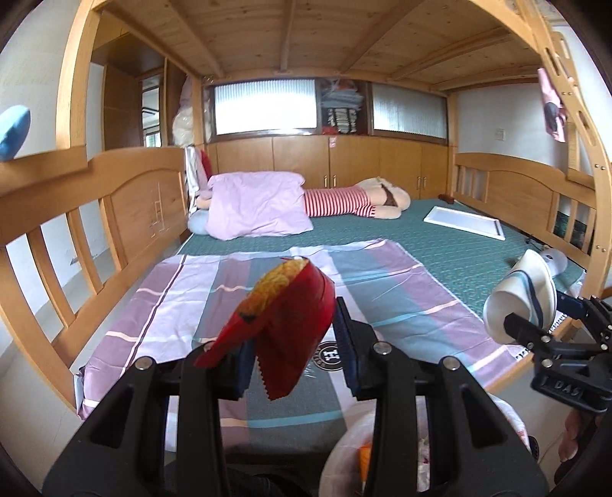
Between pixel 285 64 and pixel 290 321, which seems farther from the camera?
pixel 285 64

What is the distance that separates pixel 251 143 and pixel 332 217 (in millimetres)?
751

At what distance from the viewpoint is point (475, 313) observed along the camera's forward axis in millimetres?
472

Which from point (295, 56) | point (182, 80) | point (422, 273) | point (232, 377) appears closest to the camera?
point (232, 377)

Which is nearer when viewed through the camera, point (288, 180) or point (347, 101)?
point (288, 180)

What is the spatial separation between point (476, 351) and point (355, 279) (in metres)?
0.41

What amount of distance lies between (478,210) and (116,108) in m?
3.46

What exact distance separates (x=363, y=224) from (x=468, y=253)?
1.795ft

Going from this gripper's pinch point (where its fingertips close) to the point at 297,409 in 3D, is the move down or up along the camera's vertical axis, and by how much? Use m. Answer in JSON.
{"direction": "down", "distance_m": 0.234}

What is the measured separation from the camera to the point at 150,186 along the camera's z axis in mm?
770

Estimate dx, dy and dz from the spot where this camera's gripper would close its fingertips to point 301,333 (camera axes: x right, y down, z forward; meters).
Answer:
(0.002, 0.000, -0.042)

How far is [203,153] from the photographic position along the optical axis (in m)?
1.36

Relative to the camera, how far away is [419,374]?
0.06 metres

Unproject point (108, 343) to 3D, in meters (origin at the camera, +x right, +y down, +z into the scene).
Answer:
(-0.454, 0.236, 0.396)

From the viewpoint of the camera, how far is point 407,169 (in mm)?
1599

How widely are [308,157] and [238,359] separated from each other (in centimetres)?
159.0

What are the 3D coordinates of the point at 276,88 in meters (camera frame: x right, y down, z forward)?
(-0.140, -1.100, 1.378)

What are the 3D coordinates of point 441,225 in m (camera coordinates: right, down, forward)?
(0.788, -0.112, 1.100)

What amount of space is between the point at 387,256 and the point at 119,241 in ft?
2.96

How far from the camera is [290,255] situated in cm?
85.3

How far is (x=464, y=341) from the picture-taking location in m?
0.40

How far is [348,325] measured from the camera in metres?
0.09

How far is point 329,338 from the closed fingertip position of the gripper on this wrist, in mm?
386

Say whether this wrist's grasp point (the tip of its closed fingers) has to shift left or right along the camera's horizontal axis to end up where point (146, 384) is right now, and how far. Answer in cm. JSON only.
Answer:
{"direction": "left", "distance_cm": 4.6}

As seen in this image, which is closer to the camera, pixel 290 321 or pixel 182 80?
pixel 290 321

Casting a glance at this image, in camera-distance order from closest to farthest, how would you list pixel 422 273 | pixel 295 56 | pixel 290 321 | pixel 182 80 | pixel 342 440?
1. pixel 290 321
2. pixel 342 440
3. pixel 422 273
4. pixel 295 56
5. pixel 182 80

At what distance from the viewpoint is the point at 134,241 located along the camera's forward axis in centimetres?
66.3
